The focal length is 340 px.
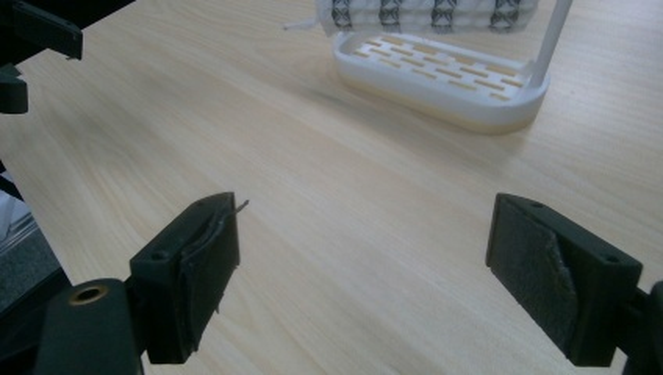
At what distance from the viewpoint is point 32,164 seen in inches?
11.82

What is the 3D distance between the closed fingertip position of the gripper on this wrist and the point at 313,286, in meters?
0.09

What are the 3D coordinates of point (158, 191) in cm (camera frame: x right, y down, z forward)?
(-12.8, 0.2, 25.3)

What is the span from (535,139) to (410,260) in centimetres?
11.9

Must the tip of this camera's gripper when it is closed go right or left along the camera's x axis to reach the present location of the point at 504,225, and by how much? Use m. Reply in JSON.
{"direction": "right", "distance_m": 0.038}

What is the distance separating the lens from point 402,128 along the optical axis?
247mm

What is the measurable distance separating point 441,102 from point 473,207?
77mm

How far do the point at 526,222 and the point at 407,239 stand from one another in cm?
11.5

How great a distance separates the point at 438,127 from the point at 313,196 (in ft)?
0.33

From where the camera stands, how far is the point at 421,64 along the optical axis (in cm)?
26.8

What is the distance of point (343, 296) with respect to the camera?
0.18 m

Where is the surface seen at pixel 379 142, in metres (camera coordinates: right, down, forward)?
(0.035, -0.033, 0.242)

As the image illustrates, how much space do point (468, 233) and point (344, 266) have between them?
72 mm

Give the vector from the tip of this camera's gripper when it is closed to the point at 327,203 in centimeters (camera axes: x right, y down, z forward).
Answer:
(-1.1, 0.2, 10.7)

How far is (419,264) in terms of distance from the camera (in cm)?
18.6

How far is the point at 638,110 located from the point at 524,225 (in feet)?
0.70

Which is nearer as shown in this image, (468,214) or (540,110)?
(468,214)

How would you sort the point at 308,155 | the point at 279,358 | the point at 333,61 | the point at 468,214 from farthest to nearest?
1. the point at 333,61
2. the point at 308,155
3. the point at 468,214
4. the point at 279,358

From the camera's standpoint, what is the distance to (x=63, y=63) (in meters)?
0.40

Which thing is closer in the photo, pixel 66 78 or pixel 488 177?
pixel 488 177

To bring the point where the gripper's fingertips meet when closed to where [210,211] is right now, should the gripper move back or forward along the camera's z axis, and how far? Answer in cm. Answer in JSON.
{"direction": "back", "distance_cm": 2.8}

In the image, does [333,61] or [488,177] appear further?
[333,61]

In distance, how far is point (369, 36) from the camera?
0.30 meters

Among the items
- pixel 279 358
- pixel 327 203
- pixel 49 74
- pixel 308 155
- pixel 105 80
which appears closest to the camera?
pixel 279 358

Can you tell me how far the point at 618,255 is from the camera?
6.5cm

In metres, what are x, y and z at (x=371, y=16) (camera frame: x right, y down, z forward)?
(0.027, -0.114, 0.223)

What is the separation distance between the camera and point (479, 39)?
0.956 ft
